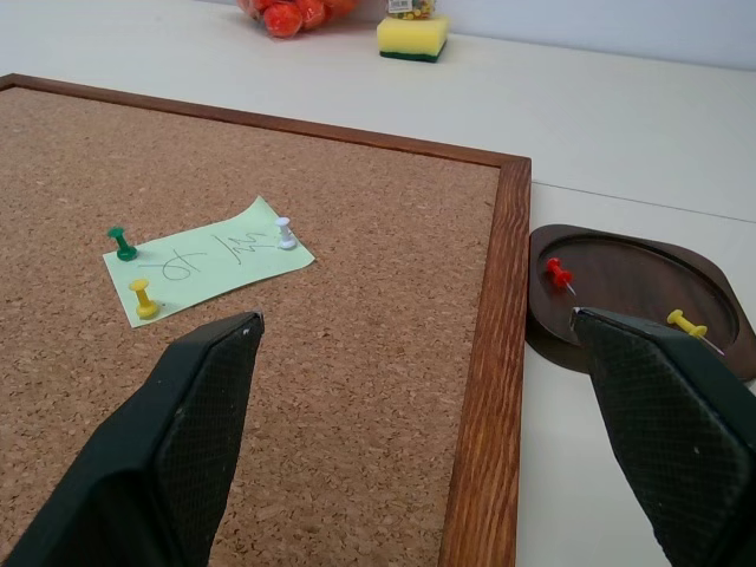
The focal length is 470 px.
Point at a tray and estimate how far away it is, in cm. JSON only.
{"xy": [709, 295], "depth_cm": 19.8}
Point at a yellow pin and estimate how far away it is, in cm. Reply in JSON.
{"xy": [143, 300], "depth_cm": 16.9}
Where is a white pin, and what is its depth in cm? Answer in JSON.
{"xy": [282, 230], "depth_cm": 20.2}
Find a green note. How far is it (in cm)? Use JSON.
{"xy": [207, 261], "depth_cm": 19.6}
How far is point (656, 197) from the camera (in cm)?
28.2
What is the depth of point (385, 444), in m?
0.136
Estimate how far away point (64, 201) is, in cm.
22.7
